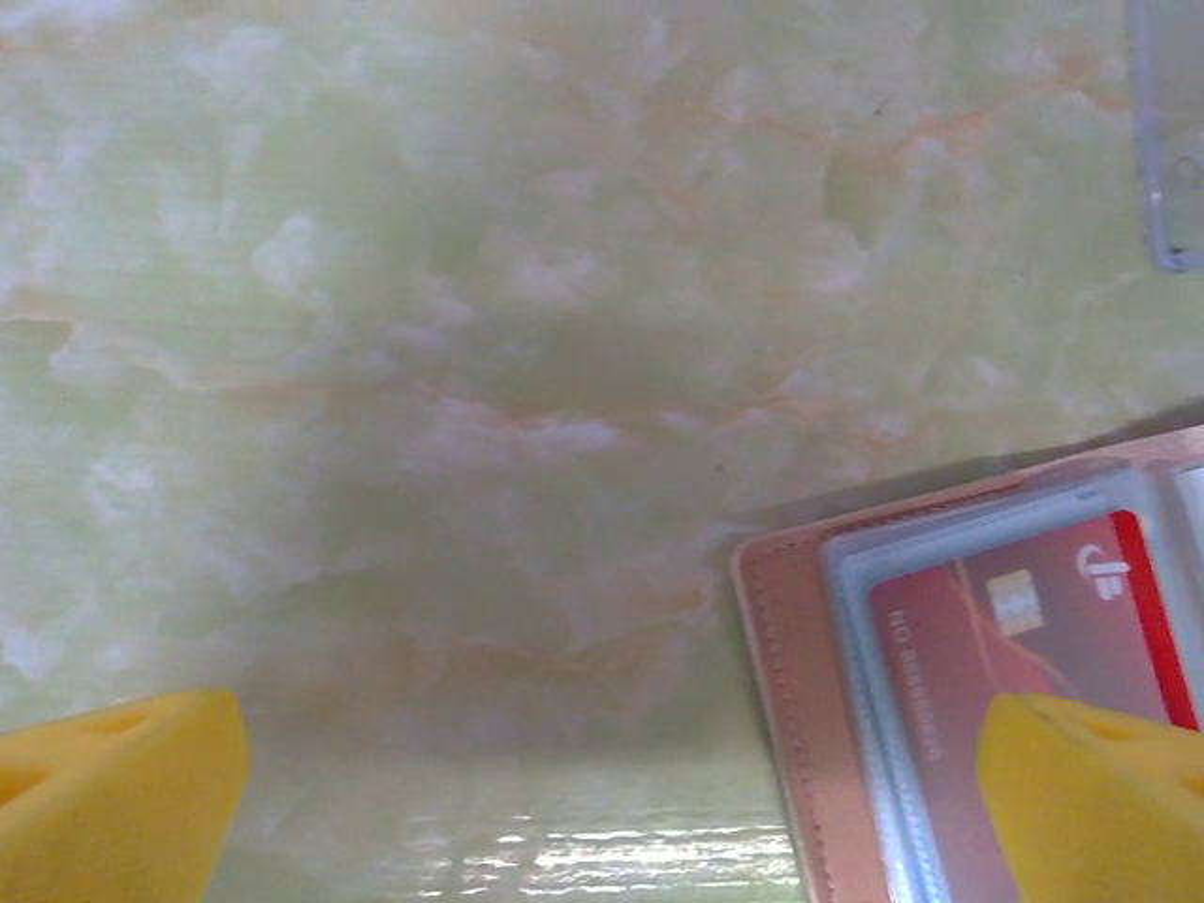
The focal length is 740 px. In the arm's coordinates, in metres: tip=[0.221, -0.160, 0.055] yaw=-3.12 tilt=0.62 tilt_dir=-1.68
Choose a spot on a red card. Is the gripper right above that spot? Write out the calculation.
Red card: pixel (1056, 612)
Where the gripper would land: (588, 634)
Offset right in the image ≈ 0.084 m
Offset up in the image ≈ 0.005 m
Image right, in the arm's axes = (cos(yaw), sin(yaw)) = (cos(-3.12), sin(-3.12)) = (-1.000, -0.022)
Image up, in the arm's axes = (-sin(yaw), cos(yaw)) = (0.022, -1.000)
Move = offset right × image right + offset up × image up = 0.084 × (-1.000, -0.022) + 0.005 × (0.022, -1.000) = (-0.084, -0.007) m
Goal = tip + move = (0.221, -0.160) + (-0.084, -0.007) = (0.137, -0.167) m
Length of the move = √((-0.084)² + (-0.007)²) = 0.084 m
Lined up (within 0.02 m)? 0.084 ≥ 0.02, so no
